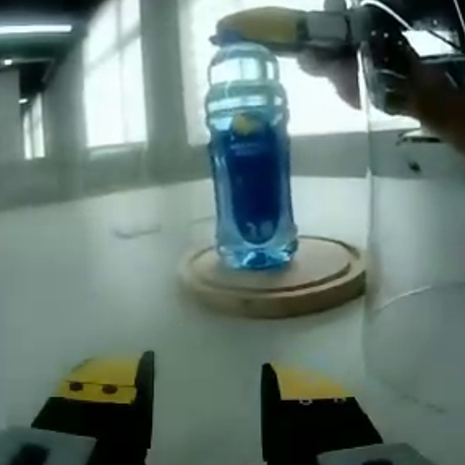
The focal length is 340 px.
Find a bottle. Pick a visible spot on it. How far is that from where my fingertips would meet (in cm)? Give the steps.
Where the fingertips would meet: pixel (214, 342), depth ≈ 12.4 cm
Bottle: pixel (247, 101), depth ≈ 24.7 cm
Ahead = object depth - fingertip depth = 24.7 - 12.4 = 12.3 cm
Right of the fingertips ≈ 2.2 cm
Down from the fingertips ≈ -13.2 cm
Straight-line distance = sqrt(ahead^2 + right^2 + down^2) = sqrt(12.3^2 + 2.2^2 + (-13.2)^2) = 18.2 cm
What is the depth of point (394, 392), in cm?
13.6
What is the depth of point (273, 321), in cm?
23.0
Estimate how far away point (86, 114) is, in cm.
427.7
